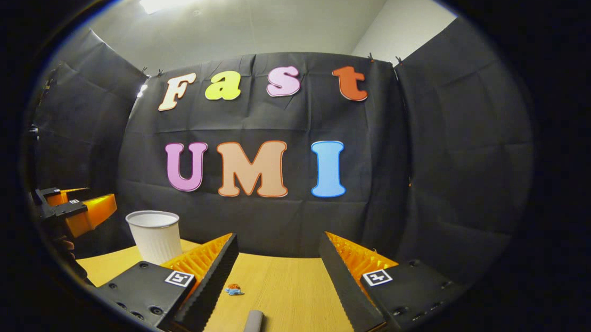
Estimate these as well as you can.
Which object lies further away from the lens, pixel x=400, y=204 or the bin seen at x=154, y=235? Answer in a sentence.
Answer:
Of pixel x=400, y=204 and the bin seen at x=154, y=235, the one with the larger depth is pixel x=400, y=204.
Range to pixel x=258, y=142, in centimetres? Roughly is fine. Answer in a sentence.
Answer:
From the lens, pixel x=258, y=142 is about 74 centimetres away.
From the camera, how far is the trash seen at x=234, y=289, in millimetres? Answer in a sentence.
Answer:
The z-distance from the camera to the trash seen at x=234, y=289 is 371 millimetres.
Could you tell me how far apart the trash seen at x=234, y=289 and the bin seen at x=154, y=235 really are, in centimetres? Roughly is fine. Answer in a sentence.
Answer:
The actual distance between the trash seen at x=234, y=289 and the bin seen at x=154, y=235 is close to 30 centimetres.
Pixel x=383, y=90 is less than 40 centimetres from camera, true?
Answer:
No
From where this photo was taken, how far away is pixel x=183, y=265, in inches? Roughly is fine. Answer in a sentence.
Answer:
The estimated depth of pixel x=183, y=265 from the camera is 3 inches.
